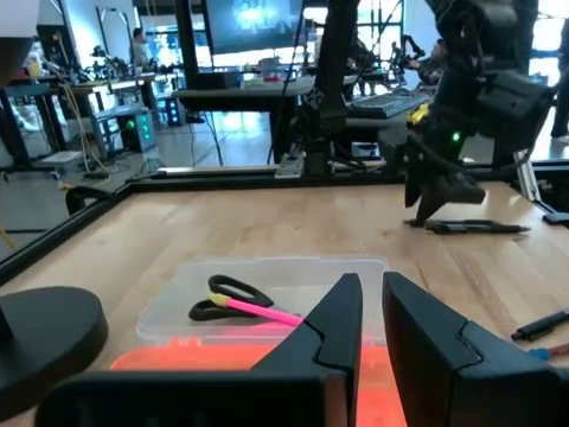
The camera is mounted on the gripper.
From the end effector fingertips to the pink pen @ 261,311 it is 26.6 cm.
